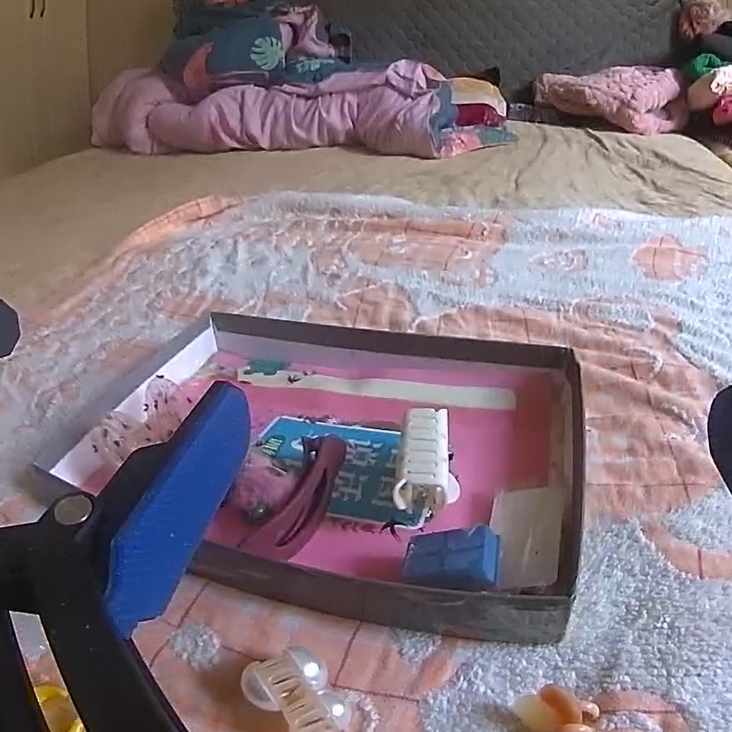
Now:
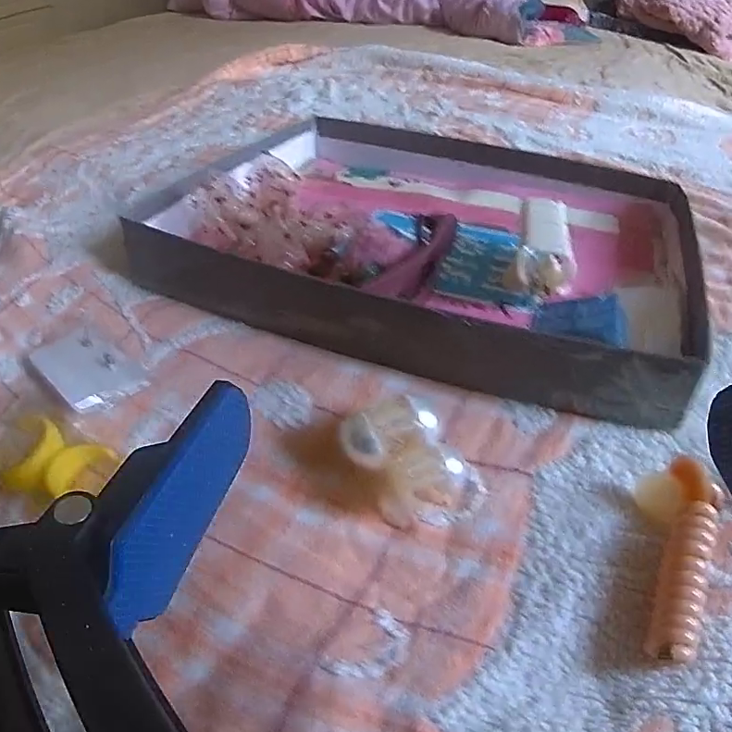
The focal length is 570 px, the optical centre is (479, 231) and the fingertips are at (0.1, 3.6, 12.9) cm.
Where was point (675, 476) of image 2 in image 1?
[546, 702]
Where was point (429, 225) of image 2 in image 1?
[315, 449]
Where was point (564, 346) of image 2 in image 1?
[428, 597]
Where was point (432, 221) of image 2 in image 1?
[316, 445]
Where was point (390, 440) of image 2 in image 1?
[279, 694]
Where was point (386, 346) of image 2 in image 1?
[278, 589]
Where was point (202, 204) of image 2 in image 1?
[99, 447]
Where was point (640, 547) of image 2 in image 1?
out of view
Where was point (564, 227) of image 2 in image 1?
[442, 439]
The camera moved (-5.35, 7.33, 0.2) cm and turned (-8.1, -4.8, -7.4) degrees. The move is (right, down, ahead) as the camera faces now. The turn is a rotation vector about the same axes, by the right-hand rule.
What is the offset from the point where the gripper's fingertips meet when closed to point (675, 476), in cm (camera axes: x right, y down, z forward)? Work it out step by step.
In image 1: (546, 702)
Lens distortion: too large to triangulate
Estimated depth ≈ 18.7 cm
Right of the camera ≈ 7.2 cm
Down from the camera ≈ 9.0 cm
Offset = (right, down, depth) - fingertips = (7.2, 9.0, 18.7) - (0.1, 3.6, 12.9) = (7.1, 5.4, 5.8) cm
Between the fingers? no
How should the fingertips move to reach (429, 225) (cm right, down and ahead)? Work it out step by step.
In image 1: (315, 449)
Lens distortion: too large to triangulate
Estimated depth ≈ 31.6 cm
Right of the camera = (x - centre x) · depth / focal length = (429 - 479) · 31.6 / 570 = -2.8 cm
Down from the camera = (y - centre y) · depth / focal length = (225 - 231) · 31.6 / 570 = -0.3 cm
Offset = (right, down, depth) - fingertips = (-2.8, -0.3, 31.6) - (0.1, 3.6, 12.9) = (-2.9, -3.9, 18.7) cm
Between the fingers? no
